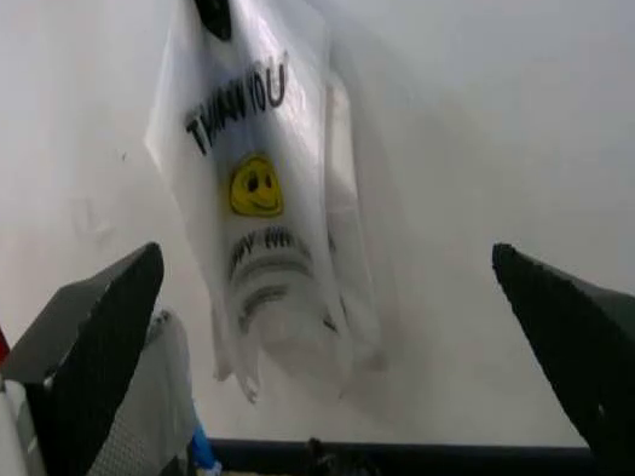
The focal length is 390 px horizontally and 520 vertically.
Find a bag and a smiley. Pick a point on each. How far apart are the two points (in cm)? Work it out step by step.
Bag: pixel (249, 119), depth ~ 47.7 cm
Smiley: pixel (255, 190), depth ~ 51.7 cm
Difference across the image ~ 6.1 cm
Depth difference = 51.7 - 47.7 = 4.0 cm
Distance = sqrt(difference across the image**2 + depth difference**2) = sqrt(6.1**2 + 4.0**2) = 7.3 cm
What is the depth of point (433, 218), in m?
0.444
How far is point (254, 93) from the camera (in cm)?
42.8
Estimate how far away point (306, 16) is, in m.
0.384
